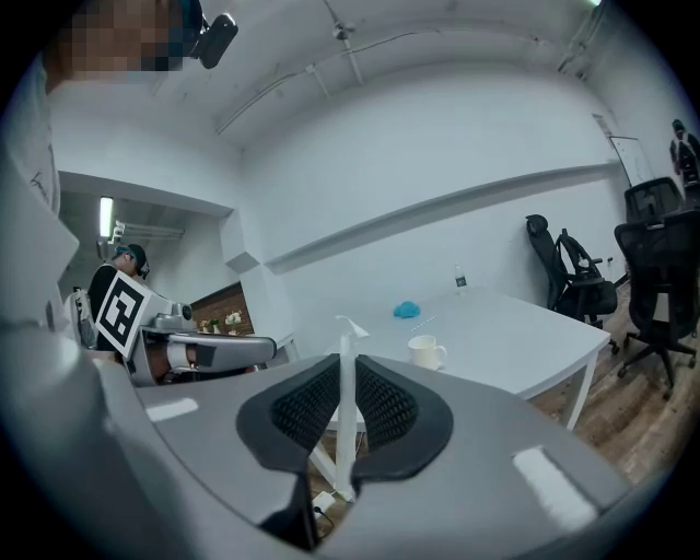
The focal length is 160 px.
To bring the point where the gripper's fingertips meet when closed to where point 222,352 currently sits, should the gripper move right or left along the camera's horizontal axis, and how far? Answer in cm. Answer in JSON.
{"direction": "left", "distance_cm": 11.5}

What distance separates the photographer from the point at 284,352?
62.91 inches

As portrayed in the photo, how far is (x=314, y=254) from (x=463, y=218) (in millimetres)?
1378

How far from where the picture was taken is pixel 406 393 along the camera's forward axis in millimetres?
58

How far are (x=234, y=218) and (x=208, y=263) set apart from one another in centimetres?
111.6

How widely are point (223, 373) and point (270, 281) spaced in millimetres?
1670

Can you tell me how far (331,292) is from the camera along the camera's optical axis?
1558mm

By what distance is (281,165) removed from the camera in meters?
1.490

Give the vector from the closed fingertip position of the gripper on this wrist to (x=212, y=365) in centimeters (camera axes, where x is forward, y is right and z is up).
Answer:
(1.3, -12.5, -3.3)

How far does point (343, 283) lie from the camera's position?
4.977ft

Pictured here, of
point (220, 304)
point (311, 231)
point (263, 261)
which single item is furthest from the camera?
point (220, 304)

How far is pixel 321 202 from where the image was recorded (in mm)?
1383

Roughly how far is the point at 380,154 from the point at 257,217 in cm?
138.0

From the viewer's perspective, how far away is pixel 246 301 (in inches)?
67.33

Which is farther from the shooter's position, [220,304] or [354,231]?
[220,304]

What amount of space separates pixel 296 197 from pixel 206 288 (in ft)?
6.814

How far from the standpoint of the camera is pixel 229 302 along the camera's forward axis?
2.063 meters

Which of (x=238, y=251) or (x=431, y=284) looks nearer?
(x=431, y=284)

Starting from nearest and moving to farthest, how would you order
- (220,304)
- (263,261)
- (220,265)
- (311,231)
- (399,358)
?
(399,358) → (311,231) → (263,261) → (220,265) → (220,304)

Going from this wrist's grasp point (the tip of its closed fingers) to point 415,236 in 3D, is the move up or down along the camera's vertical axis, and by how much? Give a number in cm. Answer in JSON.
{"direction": "up", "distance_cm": 38.4}

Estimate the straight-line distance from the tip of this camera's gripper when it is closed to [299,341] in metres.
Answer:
1.839

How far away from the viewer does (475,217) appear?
114.9cm

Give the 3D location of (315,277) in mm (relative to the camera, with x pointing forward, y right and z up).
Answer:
(1599, -342, -9)

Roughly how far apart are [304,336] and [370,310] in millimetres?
790

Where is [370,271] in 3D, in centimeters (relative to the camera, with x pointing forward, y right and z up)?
(143.9, 17.3, 4.0)

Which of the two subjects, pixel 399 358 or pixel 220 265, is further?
pixel 220 265

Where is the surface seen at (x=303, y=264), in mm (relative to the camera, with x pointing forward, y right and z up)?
(1630, -473, 123)
